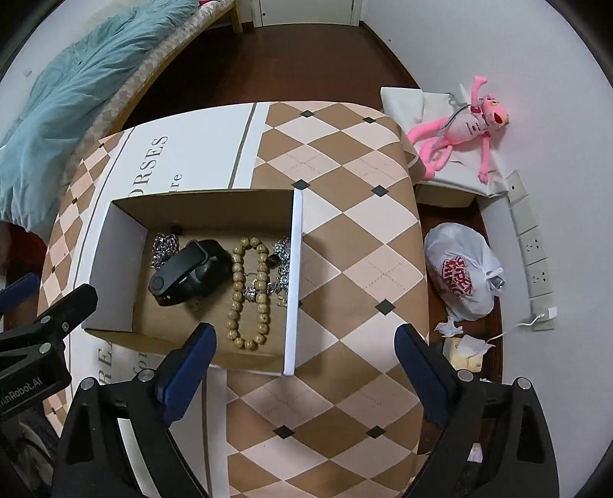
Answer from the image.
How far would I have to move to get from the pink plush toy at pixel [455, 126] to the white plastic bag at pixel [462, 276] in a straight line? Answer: 0.440 meters
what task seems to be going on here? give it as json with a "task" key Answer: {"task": "picking up or placing accessories in an open box"}
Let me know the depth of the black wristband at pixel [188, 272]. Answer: 0.159 meters
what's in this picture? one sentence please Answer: a black gripper is held over a diamond-patterned table with an open box holding a beaded bracelet, a black band-like item and some silvery jewelry, with a bed, a pink plush toy and a white plastic bag around it.
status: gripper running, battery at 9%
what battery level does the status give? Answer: the battery is at 9%.
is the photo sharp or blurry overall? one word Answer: sharp
